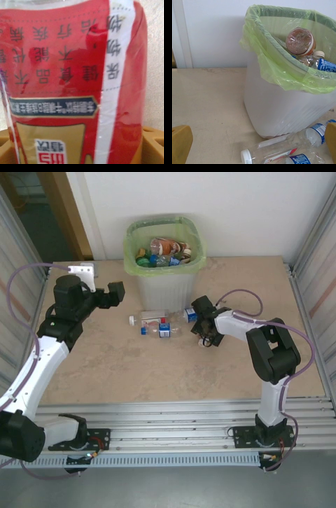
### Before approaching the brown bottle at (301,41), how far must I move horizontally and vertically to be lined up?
About 93 mm right and 23 mm up.

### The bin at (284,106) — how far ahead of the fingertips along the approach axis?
It's 133 mm.

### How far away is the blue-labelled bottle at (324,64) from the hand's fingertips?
Close to 260 mm.

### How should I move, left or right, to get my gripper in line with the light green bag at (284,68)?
I'm going with right.

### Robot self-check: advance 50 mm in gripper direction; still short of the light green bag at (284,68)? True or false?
True

